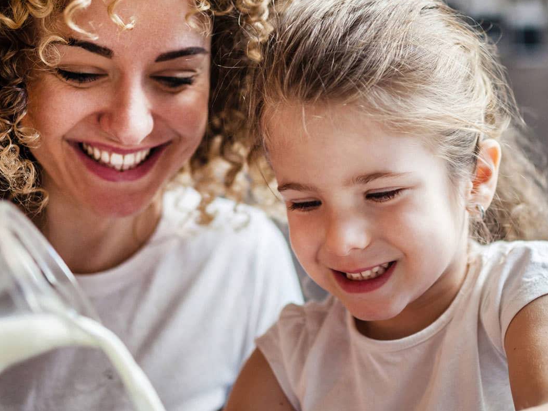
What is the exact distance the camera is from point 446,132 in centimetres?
92

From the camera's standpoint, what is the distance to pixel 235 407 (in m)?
1.06

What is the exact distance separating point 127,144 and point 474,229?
0.42 m

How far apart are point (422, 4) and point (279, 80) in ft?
0.60

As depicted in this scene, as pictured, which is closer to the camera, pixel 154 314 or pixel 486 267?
pixel 486 267

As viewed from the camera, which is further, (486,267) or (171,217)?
(171,217)

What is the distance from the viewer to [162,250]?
125cm

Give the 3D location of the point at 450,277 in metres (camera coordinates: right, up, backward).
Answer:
(0.20, -0.08, -0.98)

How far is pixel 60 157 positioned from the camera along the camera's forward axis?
111cm

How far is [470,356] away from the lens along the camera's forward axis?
92cm

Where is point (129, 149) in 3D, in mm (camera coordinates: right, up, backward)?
(-170, 67, -1075)

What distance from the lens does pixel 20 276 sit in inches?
23.1

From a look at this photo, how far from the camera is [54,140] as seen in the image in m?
1.09

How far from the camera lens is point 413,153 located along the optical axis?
0.89 metres

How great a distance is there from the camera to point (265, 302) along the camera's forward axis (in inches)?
51.5

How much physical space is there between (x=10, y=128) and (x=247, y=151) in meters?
0.33

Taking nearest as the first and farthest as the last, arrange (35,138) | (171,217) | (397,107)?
1. (397,107)
2. (35,138)
3. (171,217)

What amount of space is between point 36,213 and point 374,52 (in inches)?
21.0

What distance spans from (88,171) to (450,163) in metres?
0.44

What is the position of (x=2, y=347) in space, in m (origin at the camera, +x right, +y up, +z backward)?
(-0.18, -0.09, -0.61)

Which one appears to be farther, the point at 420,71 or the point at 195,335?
the point at 195,335

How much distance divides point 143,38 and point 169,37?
31 millimetres

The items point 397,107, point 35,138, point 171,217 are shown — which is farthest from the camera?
point 171,217
